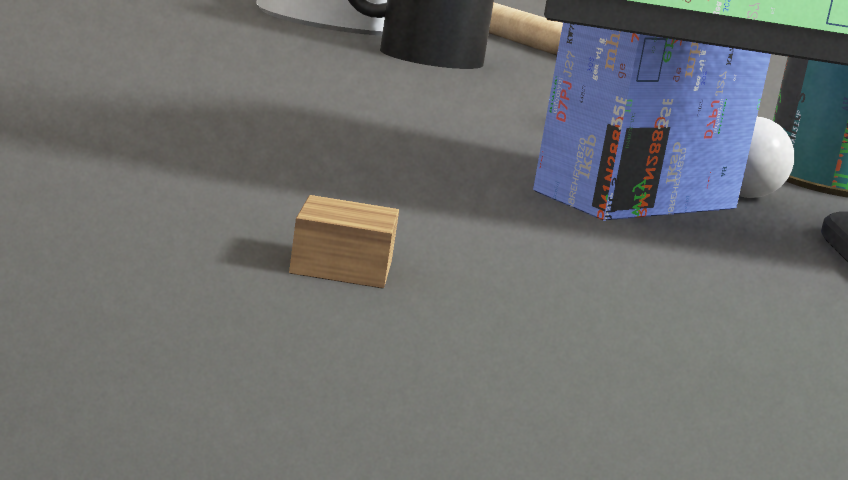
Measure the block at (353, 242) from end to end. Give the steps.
Real span ≈ 3.3 cm
Opposite edges: (294, 233), (392, 249)
Apparent span = sqrt((392 - 294)^2 + (249 - 233)^2) = 99 px
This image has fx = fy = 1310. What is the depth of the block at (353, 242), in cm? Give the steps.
Depth = focal length * real span / apparent span = 1310 * 3.3 / 99 = 43.7 cm
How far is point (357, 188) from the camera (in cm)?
55.2
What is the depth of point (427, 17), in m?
0.88
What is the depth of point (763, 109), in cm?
92.1
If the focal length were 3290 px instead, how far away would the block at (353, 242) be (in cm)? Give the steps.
Depth = focal length * real span / apparent span = 3290 * 3.3 / 99 = 109.7 cm
